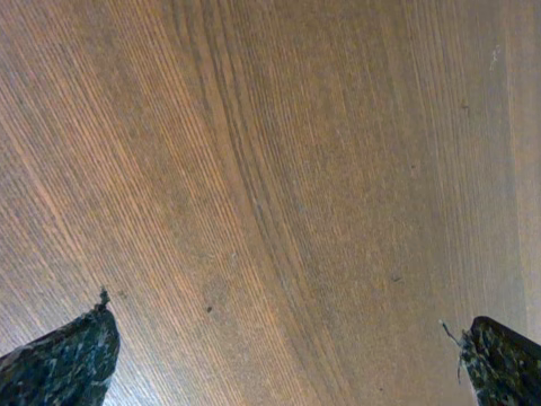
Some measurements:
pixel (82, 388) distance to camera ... 8.4 cm
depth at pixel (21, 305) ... 21.6 cm
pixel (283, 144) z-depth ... 25.4 cm
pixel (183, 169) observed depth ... 23.3 cm
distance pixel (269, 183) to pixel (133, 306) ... 11.8 cm
